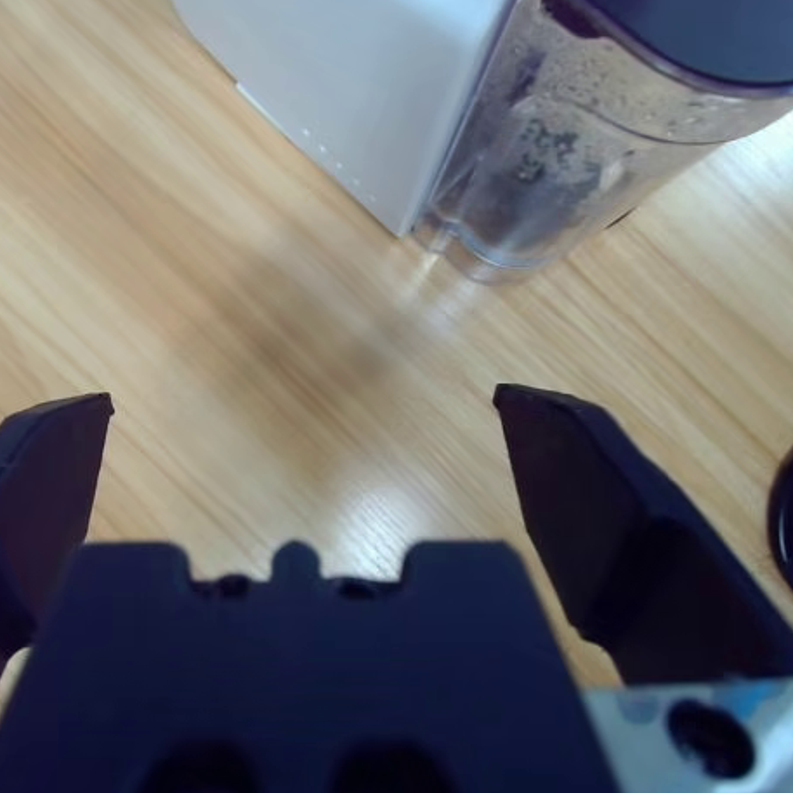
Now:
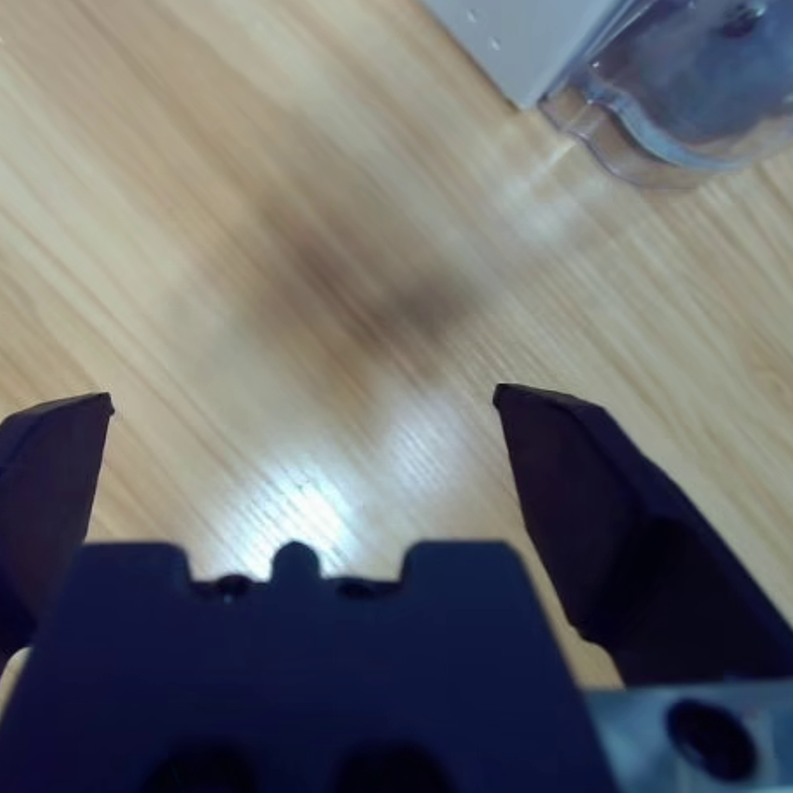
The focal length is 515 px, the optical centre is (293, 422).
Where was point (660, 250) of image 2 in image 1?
[509, 325]
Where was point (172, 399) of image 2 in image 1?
[157, 457]
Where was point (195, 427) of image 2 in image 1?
[175, 478]
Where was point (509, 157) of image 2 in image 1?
[395, 267]
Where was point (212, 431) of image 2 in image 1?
[189, 480]
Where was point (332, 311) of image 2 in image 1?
[279, 381]
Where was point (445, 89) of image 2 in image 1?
[346, 225]
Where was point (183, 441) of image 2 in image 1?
[166, 490]
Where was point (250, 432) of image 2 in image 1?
[220, 479]
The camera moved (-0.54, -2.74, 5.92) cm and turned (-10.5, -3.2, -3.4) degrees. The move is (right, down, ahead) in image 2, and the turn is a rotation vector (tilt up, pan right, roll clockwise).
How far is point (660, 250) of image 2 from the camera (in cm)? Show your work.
Same point in image 1: (509, 325)
Lens distortion: small
Corrected for the turn = (509, 325) rotated by (10.5, 3.2, 3.4) degrees = (565, 234)
Disparity in x = 565 - 660 = -95 px
Pixels from centre = 565 - 293 = 272 px
Depth = (focal length * move right - pixels from centre * move ahead) / disparity = (515 * (-0.54) - 272 * 5.92) / (-95) = (-278.1 - 1610.24) / (-95) = -1888.34 / (-95) = 19.9 cm
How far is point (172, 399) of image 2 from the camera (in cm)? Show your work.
Same point in image 1: (157, 457)
Lens distortion: small
Corrected for the turn = (157, 457) rotated by (10.5, 3.2, 3.4) degrees = (188, 355)
Disparity in y = 355 - 399 = -44 px
Pixels from centre = 355 - 422 = -67 px
Depth = (focal length * move down - pixels from centre * move ahead) / disparity = (515 * (-2.74) - (-67) * 5.92) / (-44) = (-1411.1 - (-396.64)) / (-44) = -1014.46 / (-44) = 23.1 cm
